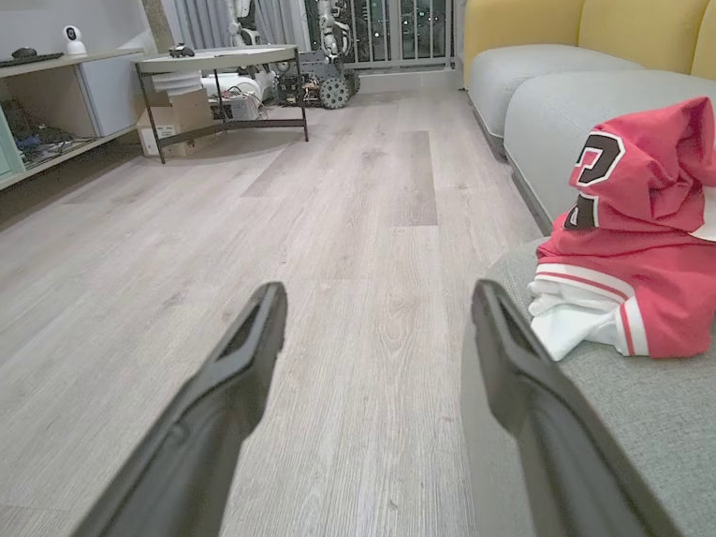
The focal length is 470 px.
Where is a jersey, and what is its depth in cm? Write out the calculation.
Pixel: (686, 233)
Opposite edges: (581, 152), (713, 315)
Size in pixels = √((713 - 581)² + (315 - 152)²) = 210 px
Physical size ≈ 15.2 cm
Distance from the camera = focal length · physical size / size in pixels = 470 · 15.2 / 210 = 34.0 cm
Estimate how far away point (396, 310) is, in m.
1.024
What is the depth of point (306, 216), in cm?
155.1
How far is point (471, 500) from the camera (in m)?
0.604
